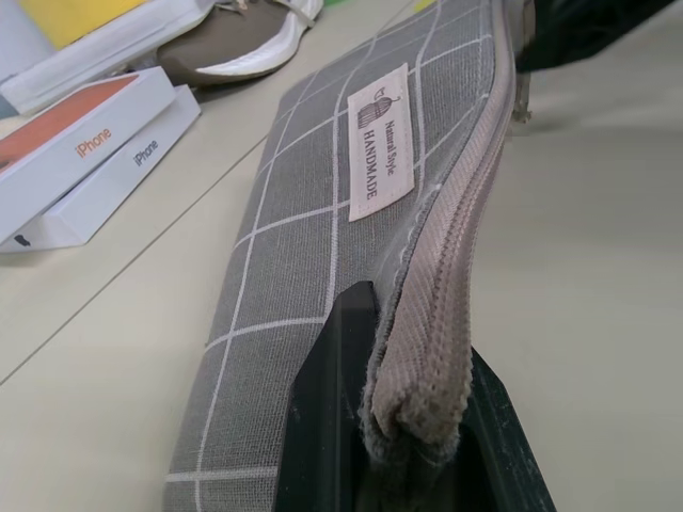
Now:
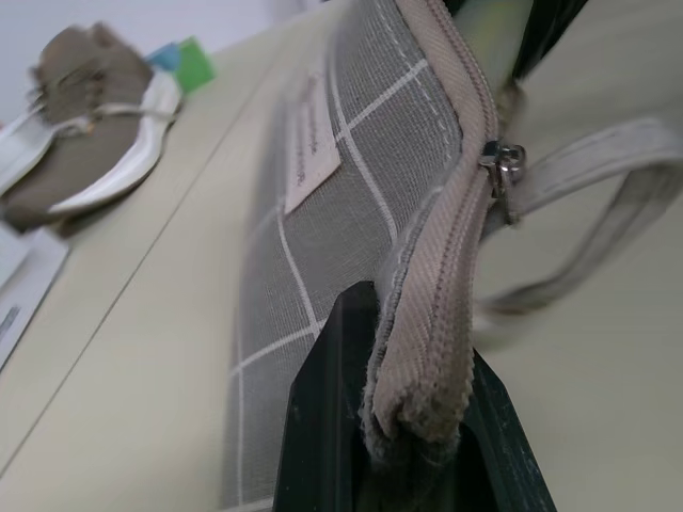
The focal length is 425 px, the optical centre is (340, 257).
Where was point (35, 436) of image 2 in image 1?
[167, 238]
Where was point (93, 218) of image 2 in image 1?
[227, 91]
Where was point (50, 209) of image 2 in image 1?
[197, 69]
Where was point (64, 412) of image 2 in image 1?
[194, 226]
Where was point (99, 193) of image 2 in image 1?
[240, 68]
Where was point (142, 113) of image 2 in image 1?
[290, 8]
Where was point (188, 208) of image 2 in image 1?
hidden
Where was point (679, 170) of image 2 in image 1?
out of view
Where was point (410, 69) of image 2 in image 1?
out of view
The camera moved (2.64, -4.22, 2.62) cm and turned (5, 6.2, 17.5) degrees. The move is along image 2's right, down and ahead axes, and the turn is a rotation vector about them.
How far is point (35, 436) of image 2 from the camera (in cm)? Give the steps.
Same point in image 1: (167, 238)
Lens distortion: small
With the camera's turn undone = (167, 238) rotated by (-5, -6.2, -17.5) degrees = (118, 338)
Shift in y = 338 − 436 = -98 px
Pixels from centre = 338 − 257 = 81 px
Depth = (focal length × move down − pixels from centre × move ahead) ÷ shift = (425 × (-4.22) − 81 × 2.62) ÷ (-98) = (-1793.5 − 212.22) ÷ (-98) = -2005.72 ÷ (-98) = 20.5 cm
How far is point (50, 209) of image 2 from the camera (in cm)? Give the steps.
Same point in image 1: (197, 69)
Lens distortion: small
With the camera's turn undone = (197, 69) rotated by (-5, -6.2, -17.5) degrees = (103, 162)
Shift in x = 103 − 50 = 53 px
Pixels from centre = 103 − 340 = -237 px
Depth = (focal length × move right − pixels from centre × move ahead) ÷ shift = (425 × 2.64 − (-237) × 2.62) ÷ 53 = (1122 − (-620.94)) ÷ 53 = 1742.94 ÷ 53 = 32.9 cm
